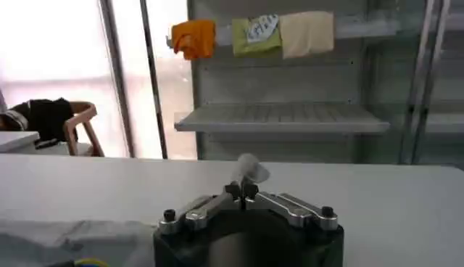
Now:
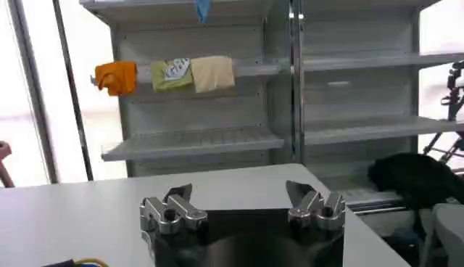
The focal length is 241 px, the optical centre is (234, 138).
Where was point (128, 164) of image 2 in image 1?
[198, 134]
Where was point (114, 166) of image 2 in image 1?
[185, 136]
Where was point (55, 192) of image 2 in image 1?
[131, 170]
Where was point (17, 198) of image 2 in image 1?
[95, 172]
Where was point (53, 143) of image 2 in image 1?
[130, 107]
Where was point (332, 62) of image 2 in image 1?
out of view
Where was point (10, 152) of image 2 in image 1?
[96, 113]
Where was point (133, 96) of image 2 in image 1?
[209, 62]
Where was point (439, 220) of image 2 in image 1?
out of view
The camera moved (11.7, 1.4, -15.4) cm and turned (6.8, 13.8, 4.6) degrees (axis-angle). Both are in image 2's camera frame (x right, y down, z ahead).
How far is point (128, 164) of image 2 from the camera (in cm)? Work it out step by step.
Match in image 1: (198, 134)
Lens distortion: small
With the camera's turn undone = (198, 134) rotated by (-6.8, -13.8, -4.6) degrees = (136, 169)
Shift in x = 136 - 128 = 8 px, too small to triangulate
Estimated depth ≈ 153.4 cm
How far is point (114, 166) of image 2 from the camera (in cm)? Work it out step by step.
Match in image 1: (185, 136)
Lens distortion: small
With the camera's turn undone = (185, 136) rotated by (-6.8, -13.8, -4.6) degrees = (121, 173)
Shift in x = 121 - 114 = 7 px, too small to triangulate
Estimated depth ≈ 176.3 cm
